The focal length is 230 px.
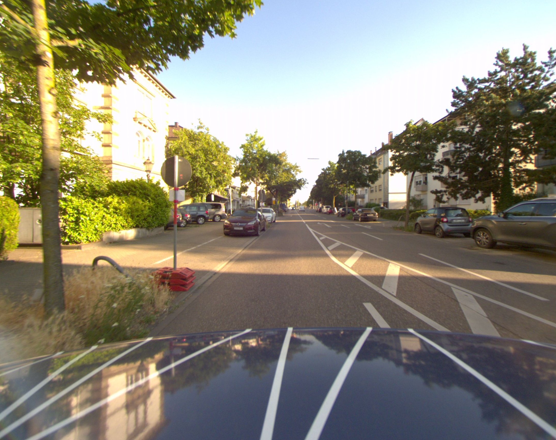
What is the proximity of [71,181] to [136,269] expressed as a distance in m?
4.54

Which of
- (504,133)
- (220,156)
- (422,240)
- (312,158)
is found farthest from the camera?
(312,158)

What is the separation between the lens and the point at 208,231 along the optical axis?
50.7ft

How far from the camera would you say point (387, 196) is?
143 feet

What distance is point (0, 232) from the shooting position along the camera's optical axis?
5.67 meters

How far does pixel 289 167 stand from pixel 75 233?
35924 mm

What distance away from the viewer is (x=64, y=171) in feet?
30.3

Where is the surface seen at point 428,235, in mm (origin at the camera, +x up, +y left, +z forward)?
(-872, -8570, 12848)

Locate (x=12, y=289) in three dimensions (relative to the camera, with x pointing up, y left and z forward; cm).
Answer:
(-133, 512, 490)

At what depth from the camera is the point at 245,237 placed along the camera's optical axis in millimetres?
12621

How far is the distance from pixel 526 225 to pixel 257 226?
33.0 feet

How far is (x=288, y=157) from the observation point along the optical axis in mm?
42321

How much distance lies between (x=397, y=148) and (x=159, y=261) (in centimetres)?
1461

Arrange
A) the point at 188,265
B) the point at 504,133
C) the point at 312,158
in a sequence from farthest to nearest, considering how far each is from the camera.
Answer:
the point at 312,158 > the point at 504,133 > the point at 188,265

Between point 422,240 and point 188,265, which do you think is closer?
point 188,265

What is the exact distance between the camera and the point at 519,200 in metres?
15.3

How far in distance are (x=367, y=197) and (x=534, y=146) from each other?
44799 millimetres

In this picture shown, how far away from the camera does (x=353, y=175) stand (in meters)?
25.5

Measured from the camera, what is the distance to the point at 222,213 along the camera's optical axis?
23.0 meters

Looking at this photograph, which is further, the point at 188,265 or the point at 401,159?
the point at 401,159

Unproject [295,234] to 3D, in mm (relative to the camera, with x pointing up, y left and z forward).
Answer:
(-807, -1065, 13774)

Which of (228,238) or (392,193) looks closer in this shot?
(228,238)

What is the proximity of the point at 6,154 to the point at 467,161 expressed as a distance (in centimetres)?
2158
